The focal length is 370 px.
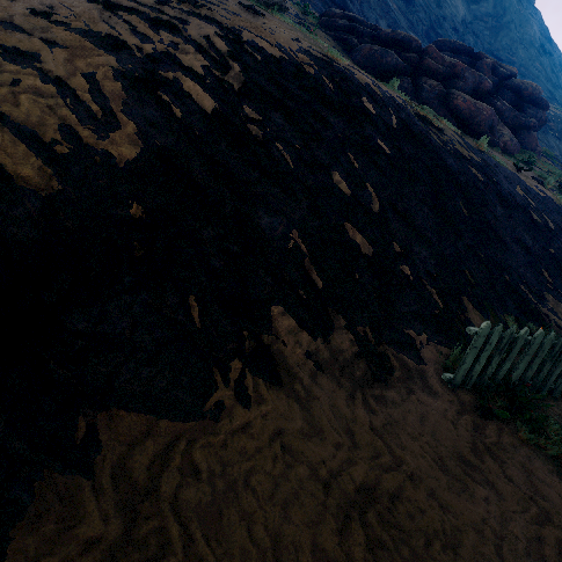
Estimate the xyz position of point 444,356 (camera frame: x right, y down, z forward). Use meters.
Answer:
(2.38, 1.09, 5.27)

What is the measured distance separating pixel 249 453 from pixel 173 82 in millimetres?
5005

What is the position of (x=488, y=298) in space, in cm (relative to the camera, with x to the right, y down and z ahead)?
(421, 35, 730)

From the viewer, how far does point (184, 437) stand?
2904 mm

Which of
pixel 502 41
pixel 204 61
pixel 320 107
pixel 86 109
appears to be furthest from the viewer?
pixel 502 41

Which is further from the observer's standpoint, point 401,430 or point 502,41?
point 502,41

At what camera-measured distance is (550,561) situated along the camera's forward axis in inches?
110

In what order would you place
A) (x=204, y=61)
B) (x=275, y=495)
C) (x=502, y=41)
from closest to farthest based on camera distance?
(x=275, y=495) < (x=204, y=61) < (x=502, y=41)

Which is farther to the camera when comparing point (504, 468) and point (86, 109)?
point (86, 109)

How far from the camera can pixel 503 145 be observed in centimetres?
1712

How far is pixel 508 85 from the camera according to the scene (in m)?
20.0

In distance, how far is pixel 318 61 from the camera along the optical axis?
28.4 feet

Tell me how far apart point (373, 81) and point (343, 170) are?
4.89 m

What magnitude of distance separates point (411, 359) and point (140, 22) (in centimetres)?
686

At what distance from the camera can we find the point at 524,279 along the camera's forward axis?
9.09 m

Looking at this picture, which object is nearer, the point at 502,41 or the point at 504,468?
the point at 504,468

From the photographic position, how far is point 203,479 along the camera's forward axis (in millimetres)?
2696

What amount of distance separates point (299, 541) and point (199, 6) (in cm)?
972

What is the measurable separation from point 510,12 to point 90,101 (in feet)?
212

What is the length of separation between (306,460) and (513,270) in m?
8.43

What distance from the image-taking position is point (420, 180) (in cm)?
818

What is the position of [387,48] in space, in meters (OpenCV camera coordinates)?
(4.90, -10.64, 16.66)

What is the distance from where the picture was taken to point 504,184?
448 inches
